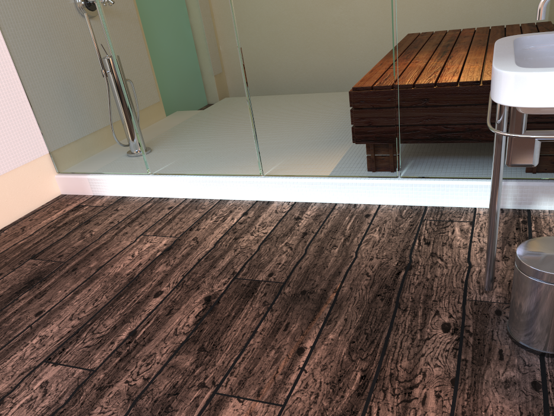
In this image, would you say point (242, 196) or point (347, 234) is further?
point (242, 196)

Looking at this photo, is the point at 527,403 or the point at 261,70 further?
the point at 261,70

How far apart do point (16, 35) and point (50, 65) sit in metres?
0.23

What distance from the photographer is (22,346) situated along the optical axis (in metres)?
1.81

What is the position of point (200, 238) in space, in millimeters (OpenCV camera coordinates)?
(-355, 140, 2419)

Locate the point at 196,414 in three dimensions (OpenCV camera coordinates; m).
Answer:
(-0.22, 0.57, 1.43)

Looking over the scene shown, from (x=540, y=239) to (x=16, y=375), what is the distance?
1661mm

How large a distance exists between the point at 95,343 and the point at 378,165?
1439 mm

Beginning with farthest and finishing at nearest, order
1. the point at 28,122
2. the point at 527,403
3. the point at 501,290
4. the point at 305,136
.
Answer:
the point at 28,122, the point at 305,136, the point at 501,290, the point at 527,403

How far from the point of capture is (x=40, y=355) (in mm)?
1749

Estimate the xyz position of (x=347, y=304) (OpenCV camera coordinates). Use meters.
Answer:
(0.24, 0.33, 1.80)

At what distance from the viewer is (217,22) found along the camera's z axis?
2.40 m

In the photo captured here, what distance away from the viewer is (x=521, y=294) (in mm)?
1430

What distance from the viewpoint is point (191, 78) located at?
257 centimetres

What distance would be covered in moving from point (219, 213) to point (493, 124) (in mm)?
1320

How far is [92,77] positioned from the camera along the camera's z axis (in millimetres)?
2767

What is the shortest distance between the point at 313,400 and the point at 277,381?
0.13 metres

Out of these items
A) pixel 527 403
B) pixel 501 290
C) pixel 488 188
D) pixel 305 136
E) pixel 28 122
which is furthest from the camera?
pixel 28 122

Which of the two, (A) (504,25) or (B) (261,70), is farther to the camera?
(B) (261,70)

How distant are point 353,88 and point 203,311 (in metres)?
1.16

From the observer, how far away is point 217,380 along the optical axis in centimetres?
154

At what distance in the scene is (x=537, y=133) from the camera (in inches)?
63.1

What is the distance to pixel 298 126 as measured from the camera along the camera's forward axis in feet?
8.18
